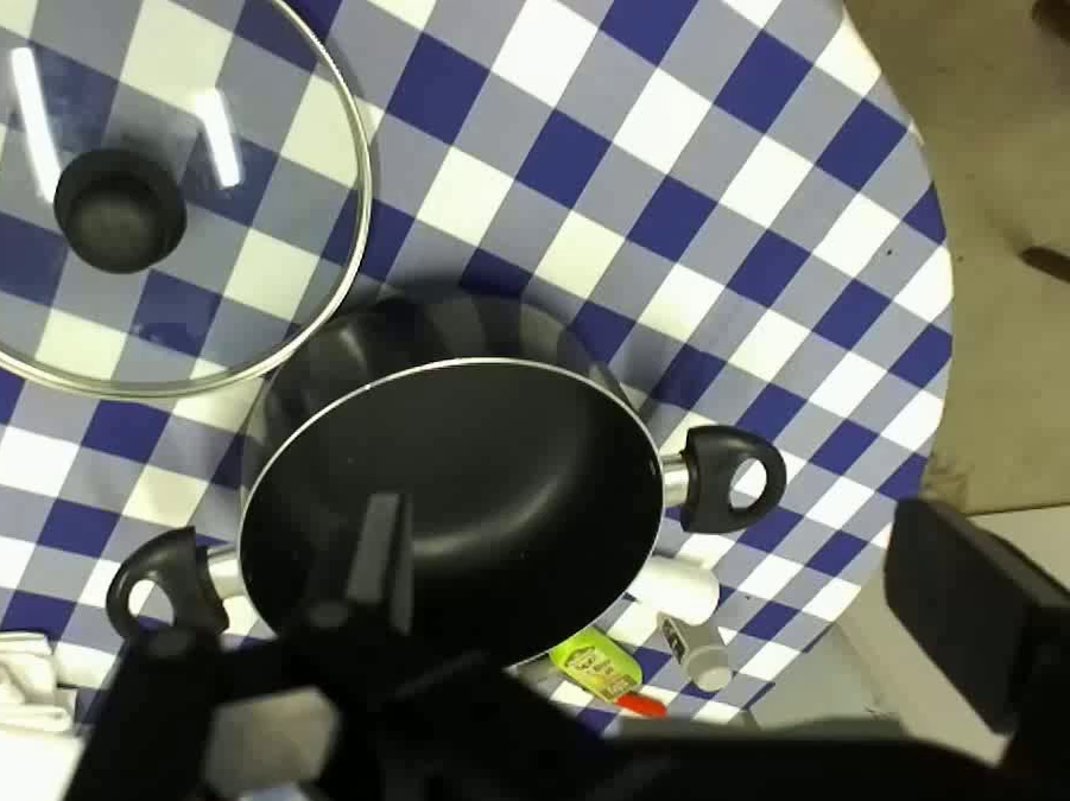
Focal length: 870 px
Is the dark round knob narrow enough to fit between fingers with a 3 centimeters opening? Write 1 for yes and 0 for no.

0

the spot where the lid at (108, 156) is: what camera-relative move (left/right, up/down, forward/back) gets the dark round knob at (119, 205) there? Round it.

left 1 centimeter; up 3 centimeters; forward 2 centimeters

